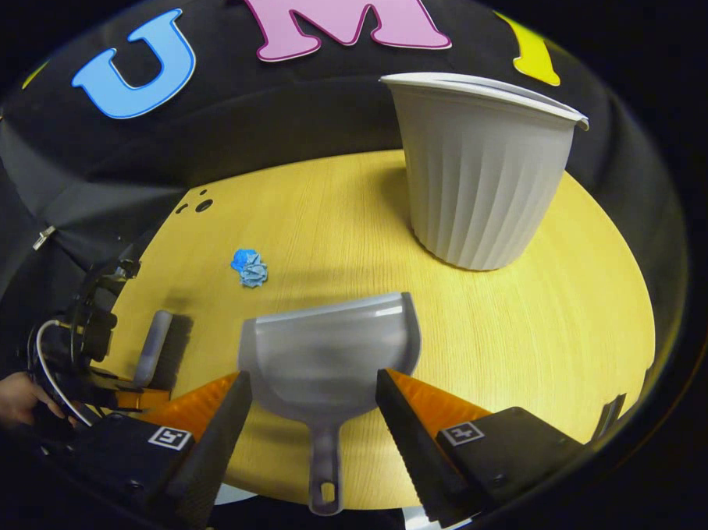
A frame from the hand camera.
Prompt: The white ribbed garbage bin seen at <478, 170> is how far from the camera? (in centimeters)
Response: 19.0 centimetres.

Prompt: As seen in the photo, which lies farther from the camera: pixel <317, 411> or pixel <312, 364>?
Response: Pixel <312, 364>.

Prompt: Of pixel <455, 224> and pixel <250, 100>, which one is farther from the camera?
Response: Pixel <250, 100>.

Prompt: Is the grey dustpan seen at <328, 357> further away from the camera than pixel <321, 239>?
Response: Nope.

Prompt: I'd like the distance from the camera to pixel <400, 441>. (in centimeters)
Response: 8.8 centimetres.

